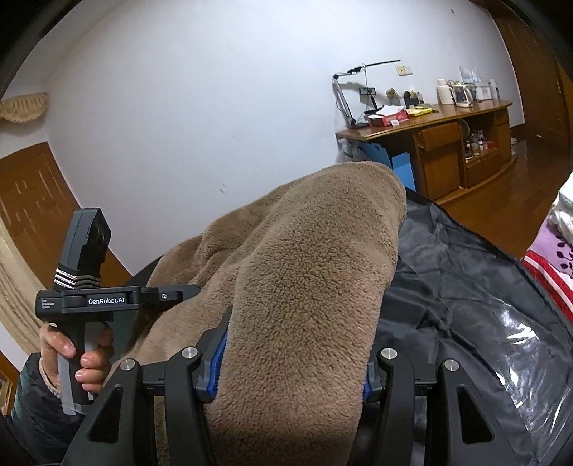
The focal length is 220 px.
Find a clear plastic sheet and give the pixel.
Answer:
(519, 341)

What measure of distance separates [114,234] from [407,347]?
2053 mm

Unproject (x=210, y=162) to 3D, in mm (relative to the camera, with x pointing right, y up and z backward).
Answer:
(-526, 591, -1324)

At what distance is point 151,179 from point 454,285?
5.553 ft

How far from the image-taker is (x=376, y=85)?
114.2 centimetres

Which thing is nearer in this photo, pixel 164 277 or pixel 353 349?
pixel 353 349

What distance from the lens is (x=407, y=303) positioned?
16.1 centimetres

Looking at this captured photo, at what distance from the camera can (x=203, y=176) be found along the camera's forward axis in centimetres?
136.4

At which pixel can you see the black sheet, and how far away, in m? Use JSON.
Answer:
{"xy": [448, 287], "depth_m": 0.155}

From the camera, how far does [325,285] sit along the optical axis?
0.082 m

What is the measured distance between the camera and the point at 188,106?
42.64 inches

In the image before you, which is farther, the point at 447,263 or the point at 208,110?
the point at 208,110

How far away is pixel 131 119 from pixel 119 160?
0.317m

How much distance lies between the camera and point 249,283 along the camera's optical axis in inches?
3.54

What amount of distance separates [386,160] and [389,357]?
4.172ft

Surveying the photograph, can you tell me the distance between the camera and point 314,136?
1.342 m

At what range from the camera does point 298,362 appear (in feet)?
0.215

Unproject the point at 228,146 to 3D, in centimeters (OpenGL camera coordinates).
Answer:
(-39.8, 68.0, -128.9)
